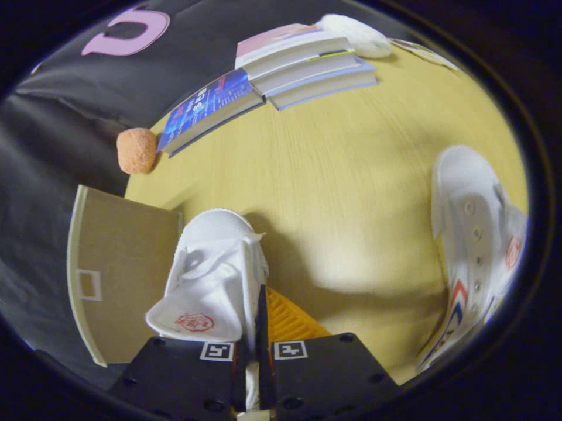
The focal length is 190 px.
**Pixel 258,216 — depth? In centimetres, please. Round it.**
22

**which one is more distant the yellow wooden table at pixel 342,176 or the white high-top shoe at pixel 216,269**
yellow wooden table

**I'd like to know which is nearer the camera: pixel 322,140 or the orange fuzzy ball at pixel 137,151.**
pixel 322,140

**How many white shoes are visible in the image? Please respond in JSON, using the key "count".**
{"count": 2}

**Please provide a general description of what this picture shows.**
The picture shows a wide-angle view of a light wooden surface bearing white shoes, several books and a few other items, with dark fabric behind it and a black gripper in the foreground.

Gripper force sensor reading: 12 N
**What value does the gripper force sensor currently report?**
The gripper force sensor reports 12 N.

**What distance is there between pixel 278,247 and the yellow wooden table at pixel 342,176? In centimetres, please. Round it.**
11

